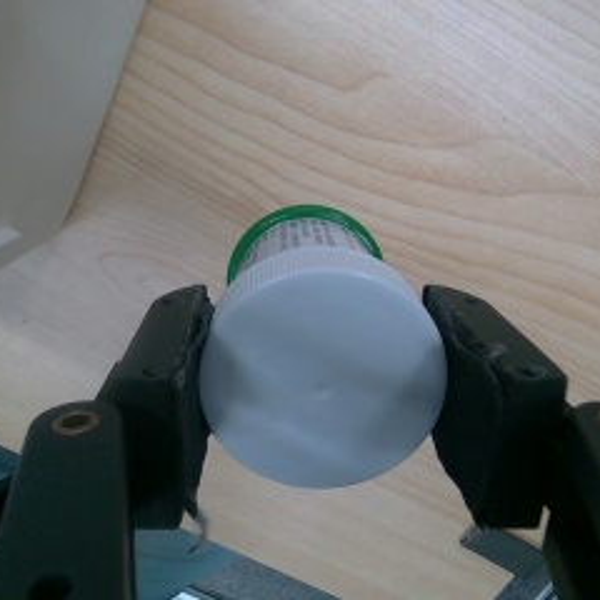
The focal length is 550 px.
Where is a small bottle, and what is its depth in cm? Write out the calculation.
Position in the image: (321, 368)
Edge pixels: (213, 317), (443, 386)
Apparent size = √((443 − 213)² + (386 − 317)²) = 240 px
Physical size ≈ 3.8 cm
Depth = focal length × physical size / apparent size = 550 × 3.8 / 240 = 8.7 cm
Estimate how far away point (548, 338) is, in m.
0.253
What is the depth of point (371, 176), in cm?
23.4
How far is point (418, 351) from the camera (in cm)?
8.4
